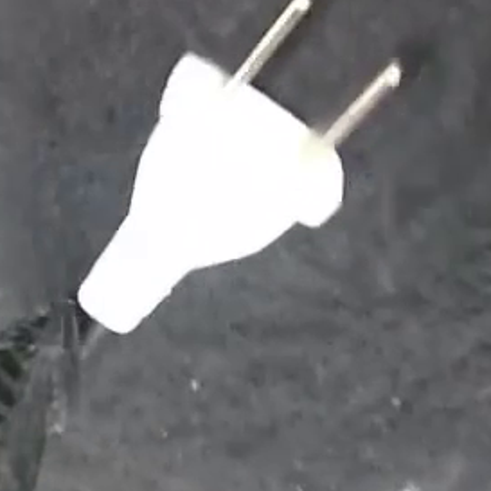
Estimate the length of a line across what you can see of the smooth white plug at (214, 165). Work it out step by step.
Actual span ≈ 2.8 cm
Opposite edges: (149, 135), (328, 219)
Span in the image = √((328 - 149)² + (219 - 135)²) = 198 px
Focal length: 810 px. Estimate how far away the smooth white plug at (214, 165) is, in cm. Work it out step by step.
Depth = focal length × actual span / span in the image = 810 × 2.8 / 198 = 11.5 cm
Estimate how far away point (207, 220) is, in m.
0.11
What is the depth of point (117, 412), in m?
0.13
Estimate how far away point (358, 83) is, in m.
0.10
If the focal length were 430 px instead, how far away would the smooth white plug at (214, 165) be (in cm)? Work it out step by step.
Depth = focal length × actual span / span in the image = 430 × 2.8 / 198 = 6.1 cm
